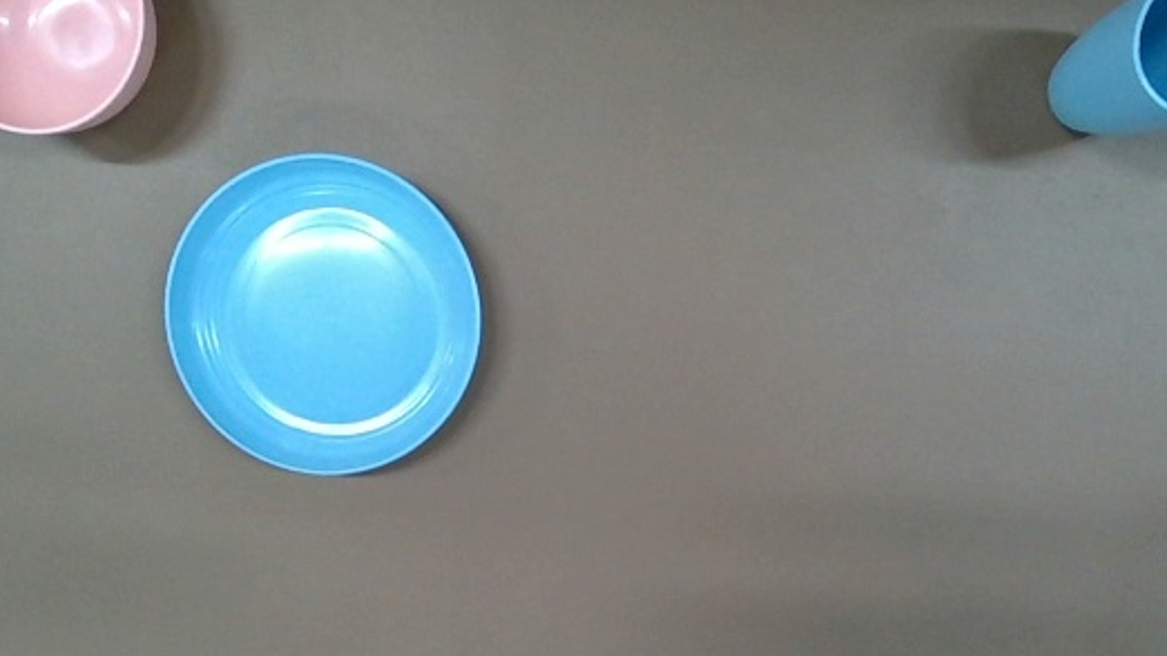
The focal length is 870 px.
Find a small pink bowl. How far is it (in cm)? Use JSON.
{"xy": [27, 7], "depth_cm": 52.1}
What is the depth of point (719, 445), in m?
0.556
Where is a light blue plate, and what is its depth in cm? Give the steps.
Pixel: (320, 313)
Edge pixels: (164, 315), (483, 315)
Size in pixels = 483 - 164 = 319 px
Real size ≈ 20.0 cm
Distance = focal length · real size / size in pixels = 870 · 20.0 / 319 = 54.5 cm
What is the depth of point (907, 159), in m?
0.525
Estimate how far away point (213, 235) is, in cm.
53.3
